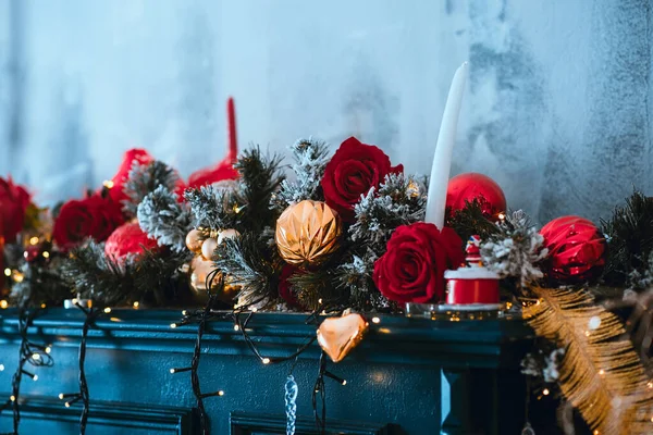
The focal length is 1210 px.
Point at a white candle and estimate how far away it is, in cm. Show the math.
Pixel: (444, 149)
Edges: (433, 223), (461, 64)
Size in pixels = √((461 − 433)² + (223 − 64)²) = 161 px
Real size ≈ 19.6 cm
Depth = focal length × real size / size in pixels = 1210 × 19.6 / 161 = 147.3 cm
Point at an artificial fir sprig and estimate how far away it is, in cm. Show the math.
Pixel: (126, 276)
Edges: (62, 272), (186, 280)
Size in pixels = √((186 − 62)² + (280 − 272)²) = 124 px
Real size ≈ 17.4 cm
Depth = focal length × real size / size in pixels = 1210 × 17.4 / 124 = 169.8 cm
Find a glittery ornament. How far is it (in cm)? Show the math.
Pixel: (308, 233)
Edges: (283, 258), (331, 209)
Size in pixels = √((331 − 283)² + (258 − 209)²) = 69 px
Real size ≈ 8.4 cm
Depth = focal length × real size / size in pixels = 1210 × 8.4 / 69 = 147.3 cm
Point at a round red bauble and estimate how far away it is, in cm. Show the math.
Pixel: (574, 249)
Edges: (558, 218), (588, 278)
Size in pixels = √((588 − 558)² + (278 − 218)²) = 67 px
Real size ≈ 7.8 cm
Depth = focal length × real size / size in pixels = 1210 × 7.8 / 67 = 140.9 cm
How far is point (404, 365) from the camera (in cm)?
143.9
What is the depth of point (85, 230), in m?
1.857
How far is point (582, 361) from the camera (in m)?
1.324
